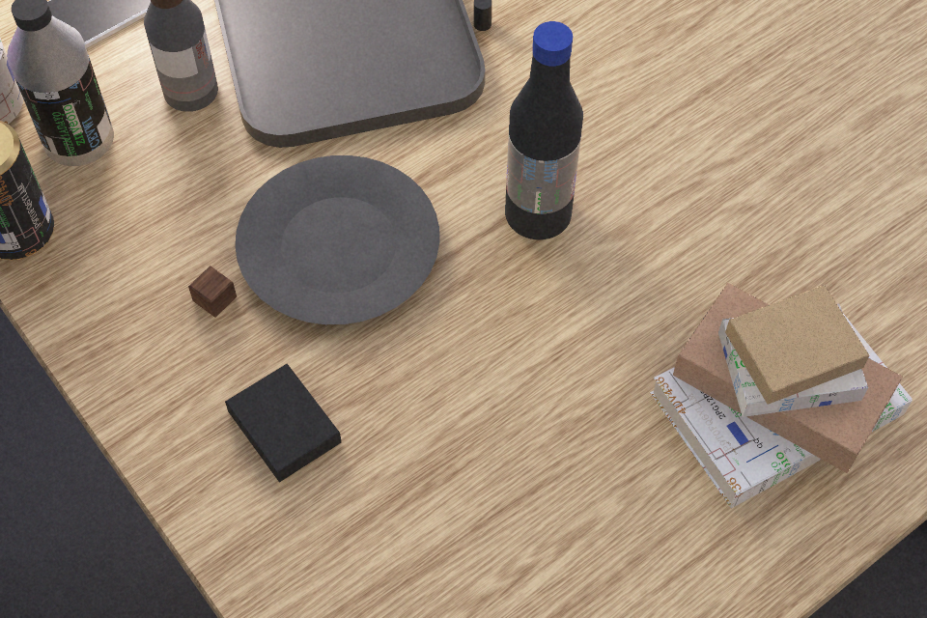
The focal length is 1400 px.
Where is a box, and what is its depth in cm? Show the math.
Location: (796, 344)
Endpoints: (743, 363), (849, 323)
Apparent span = sqrt((849 - 743)^2 + (363 - 323)^2) = 113 px
Actual span ≈ 8.8 cm
Distance = focal length * actual span / apparent span = 1400 * 8.8 / 113 = 109.0 cm
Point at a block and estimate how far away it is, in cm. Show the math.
Location: (212, 291)
Endpoints: (198, 277), (226, 305)
Apparent span = sqrt((226 - 198)^2 + (305 - 277)^2) = 40 px
Actual span ≈ 3.3 cm
Distance = focal length * actual span / apparent span = 1400 * 3.3 / 40 = 115.5 cm
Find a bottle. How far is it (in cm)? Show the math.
Location: (544, 140)
Endpoints: (509, 127), (580, 133)
Apparent span = sqrt((580 - 509)^2 + (133 - 127)^2) = 71 px
Actual span ≈ 5.8 cm
Distance = focal length * actual span / apparent span = 1400 * 5.8 / 71 = 114.4 cm
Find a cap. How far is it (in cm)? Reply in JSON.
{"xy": [482, 14], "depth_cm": 135.0}
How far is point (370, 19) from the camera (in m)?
1.373
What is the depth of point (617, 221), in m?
1.254
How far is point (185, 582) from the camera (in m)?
2.018
